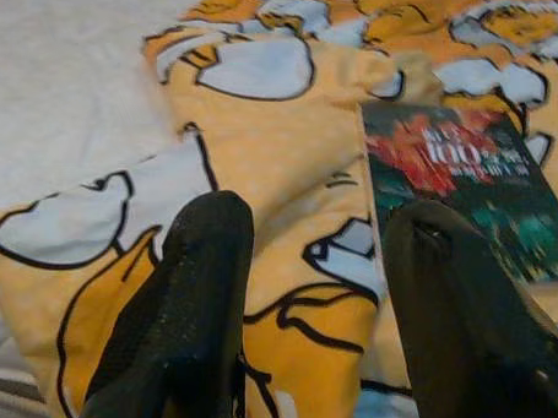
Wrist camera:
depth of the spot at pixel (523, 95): 489 millimeters.
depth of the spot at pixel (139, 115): 603 millimeters.
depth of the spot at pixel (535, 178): 397 millimeters.
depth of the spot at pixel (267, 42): 558 millimeters.
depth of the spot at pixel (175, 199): 392 millimeters.
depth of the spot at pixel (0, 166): 563 millimeters.
